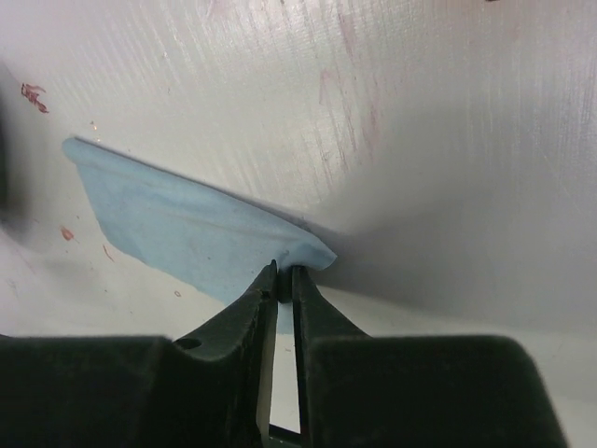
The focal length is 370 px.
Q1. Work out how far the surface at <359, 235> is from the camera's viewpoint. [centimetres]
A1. Around 12.6 cm

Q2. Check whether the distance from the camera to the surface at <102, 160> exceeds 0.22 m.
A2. No

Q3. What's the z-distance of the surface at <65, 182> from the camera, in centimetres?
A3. Around 19.3 cm

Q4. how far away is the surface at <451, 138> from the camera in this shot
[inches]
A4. Around 3.8 in

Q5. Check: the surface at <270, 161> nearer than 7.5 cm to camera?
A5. No

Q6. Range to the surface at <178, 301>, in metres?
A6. Around 0.210 m

